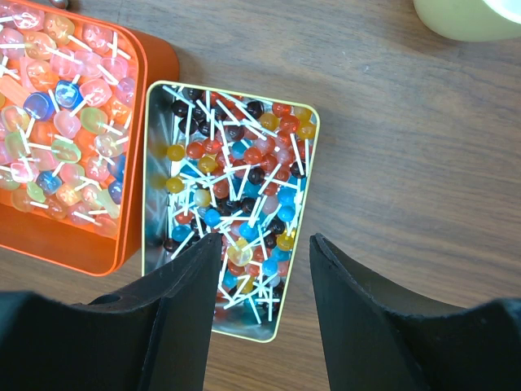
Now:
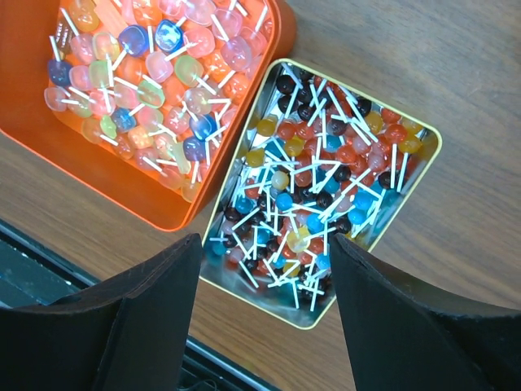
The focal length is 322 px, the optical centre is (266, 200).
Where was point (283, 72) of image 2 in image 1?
[175, 98]
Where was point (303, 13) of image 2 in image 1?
[179, 43]
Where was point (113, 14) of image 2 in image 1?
[15, 87]
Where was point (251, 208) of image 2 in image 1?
[186, 233]
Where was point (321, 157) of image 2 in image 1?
[232, 165]
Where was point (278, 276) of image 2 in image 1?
[232, 295]
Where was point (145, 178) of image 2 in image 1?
[82, 233]
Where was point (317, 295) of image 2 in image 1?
[273, 303]
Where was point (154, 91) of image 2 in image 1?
[68, 147]
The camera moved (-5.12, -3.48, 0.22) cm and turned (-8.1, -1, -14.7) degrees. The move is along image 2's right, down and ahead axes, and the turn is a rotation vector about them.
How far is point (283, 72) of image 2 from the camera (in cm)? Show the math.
Match in image 1: (175, 98)
Lens distortion: small
Without the rotation = (175, 98) rotated by (8.1, 1, 14.7) degrees = (212, 25)
Disparity in x = 212 − 283 = -71 px
Pixels from centre = 212 − 266 = -54 px
Depth = (focal length × move right − pixels from centre × move ahead) ÷ disparity = (322 × (-5.12) − (-54) × 0.22) ÷ (-71) = (-1648.64 − (-11.88)) ÷ (-71) = -1636.76 ÷ (-71) = 23.1 cm
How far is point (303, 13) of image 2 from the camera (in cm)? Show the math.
Match in image 1: (179, 43)
Lens distortion: small
Without the rotation = (179, 43) rotated by (8.1, 1, 14.7) degrees = (230, -35)
Disparity in x = 230 − 303 = -73 px
Pixels from centre = 230 − 266 = -36 px
Depth = (focal length × move right − pixels from centre × move ahead) ÷ disparity = (322 × (-5.12) − (-36) × 0.22) ÷ (-73) = (-1648.64 − (-7.92)) ÷ (-73) = -1640.72 ÷ (-73) = 22.5 cm
